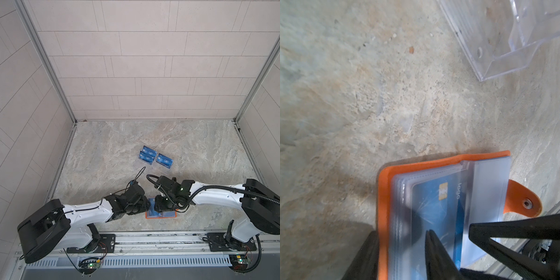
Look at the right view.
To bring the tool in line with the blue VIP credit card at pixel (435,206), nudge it right.
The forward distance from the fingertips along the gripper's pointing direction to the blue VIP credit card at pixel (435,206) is 2.2 centimeters.
